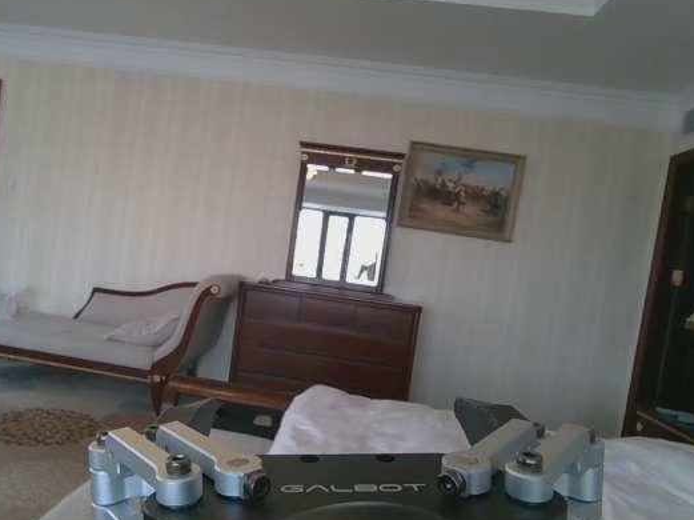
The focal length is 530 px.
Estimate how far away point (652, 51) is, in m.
2.879
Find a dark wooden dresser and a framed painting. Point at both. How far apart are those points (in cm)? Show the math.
Dark wooden dresser: pixel (323, 342), depth: about 324.3 cm
Framed painting: pixel (460, 191), depth: about 356.9 cm
Gap across the image: about 136.5 cm
Depth gap = 356.9 - 324.3 = 32.6 cm
Total distance = sqrt(gap across the image^2 + depth gap^2) = sqrt(136.5^2 + 32.6^2) = 140.3 cm
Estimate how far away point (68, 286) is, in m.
3.772
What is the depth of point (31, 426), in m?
2.676
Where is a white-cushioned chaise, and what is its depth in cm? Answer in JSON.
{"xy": [72, 336], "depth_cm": 315.4}
